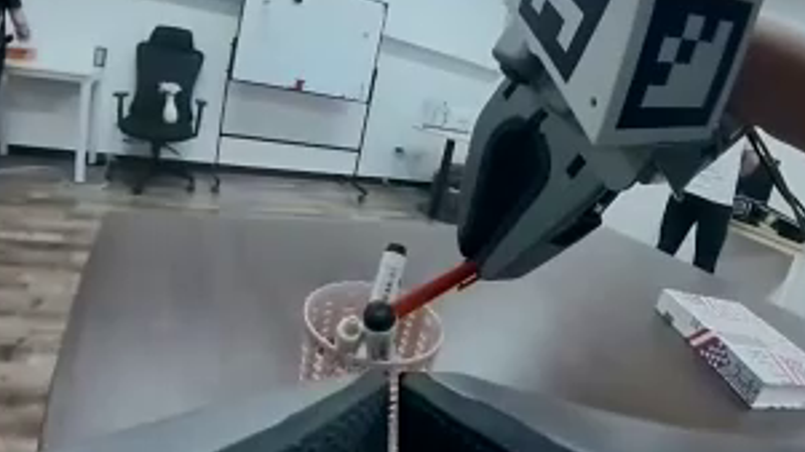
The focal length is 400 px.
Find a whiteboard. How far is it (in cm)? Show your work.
Position in the image: (311, 36)
Endpoints: (241, 21), (377, 51)
Apparent size = √((377 − 241)² + (51 − 21)²) = 139 px
True size ≈ 114.1 cm
Depth = focal length × true size / apparent size = 400 × 114.1 / 139 = 328.3 cm
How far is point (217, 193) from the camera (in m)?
2.805
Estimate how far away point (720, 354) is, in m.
0.403
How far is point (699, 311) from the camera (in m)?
0.491
